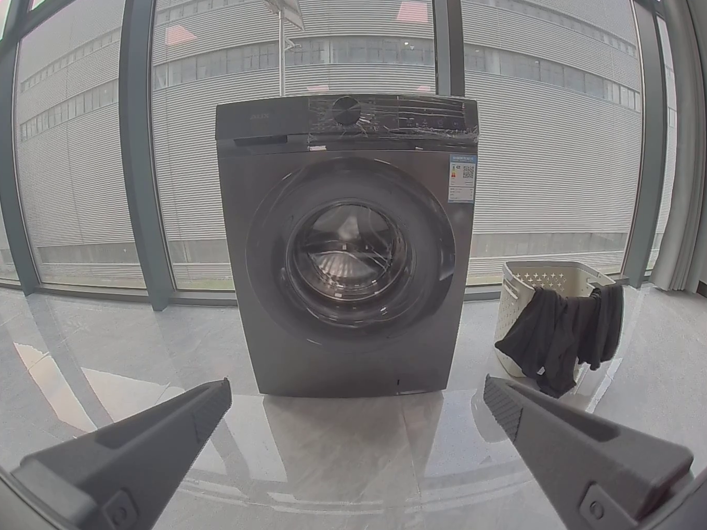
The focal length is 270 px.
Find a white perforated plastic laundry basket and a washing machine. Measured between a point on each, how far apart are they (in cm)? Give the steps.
White perforated plastic laundry basket: pixel (572, 279), depth ≈ 87.1 cm
Washing machine: pixel (347, 196), depth ≈ 57.4 cm
Gap across the image ≈ 90.2 cm
Depth gap = 87.1 - 57.4 = 29.7 cm
Total distance = √(gap across the image² + depth gap²) = √(90.2² + 29.7²) = 95.0 cm
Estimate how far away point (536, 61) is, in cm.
100.2
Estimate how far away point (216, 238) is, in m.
1.277
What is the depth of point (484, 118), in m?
1.108
